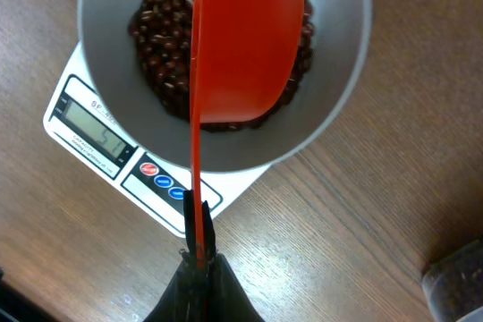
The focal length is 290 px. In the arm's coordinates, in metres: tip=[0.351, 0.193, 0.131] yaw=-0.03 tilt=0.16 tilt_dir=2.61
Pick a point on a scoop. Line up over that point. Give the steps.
Scoop: at (245, 34)
Going straight down, the gripper lands at: (235, 144)
Gap right in the image ~ 0.009 m
Gap up in the image ~ 0.070 m
Image right, in the arm's axes = (cos(yaw), sin(yaw)) = (cos(-0.03), sin(-0.03)) = (1.000, -0.030)
Image up, in the arm's axes = (-sin(yaw), cos(yaw)) = (0.030, 1.000)
Move = gap right * image right + gap up * image up = 0.009 * (1.000, -0.030) + 0.070 * (0.030, 1.000) = (0.011, 0.070) m
New position = tip + move = (0.351, 0.193) + (0.011, 0.070) = (0.362, 0.263) m
Length of the move = sqrt(0.011**2 + 0.070**2) = 0.071 m
Lined up already (within 0.02 m)? 0.071 >= 0.02, so no
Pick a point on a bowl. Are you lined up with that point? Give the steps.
Bowl: at (235, 151)
Going straight down, the gripper lands at: (235, 144)
Gap right in the image ~ 0.004 m
Gap up in the image ~ 0.018 m (measured parallel to the ground, though from here the point appears below the landing spot)
Image right, in the arm's axes = (cos(yaw), sin(yaw)) = (cos(-0.03), sin(-0.03)) = (1.000, -0.030)
Image up, in the arm's axes = (-sin(yaw), cos(yaw)) = (0.030, 1.000)
Move = gap right * image right + gap up * image up = 0.004 * (1.000, -0.030) + 0.018 * (0.030, 1.000) = (0.005, 0.018) m
New position = tip + move = (0.351, 0.193) + (0.005, 0.018) = (0.356, 0.211) m
Length of the move = sqrt(0.005**2 + 0.018**2) = 0.019 m
Lined up (within 0.02 m)? 0.019 < 0.02, so yes
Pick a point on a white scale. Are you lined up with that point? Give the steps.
White scale: at (152, 182)
Going straight down, the gripper lands at: (235, 144)
Gap right in the image ~ -0.063 m
Gap up in the image ~ -0.030 m
Image right, in the arm's axes = (cos(yaw), sin(yaw)) = (cos(-0.03), sin(-0.03)) = (1.000, -0.030)
Image up, in the arm's axes = (-sin(yaw), cos(yaw)) = (0.030, 1.000)
Move = gap right * image right + gap up * image up = -0.063 * (1.000, -0.030) + (-0.030) * (0.030, 1.000) = (-0.064, -0.028) m
New position = tip + move = (0.351, 0.193) + (-0.064, -0.028) = (0.287, 0.165) m
Length of the move = sqrt((-0.064)**2 + (-0.028)**2) = 0.070 m
Lined up (within 0.02 m)? 0.070 >= 0.02, so no
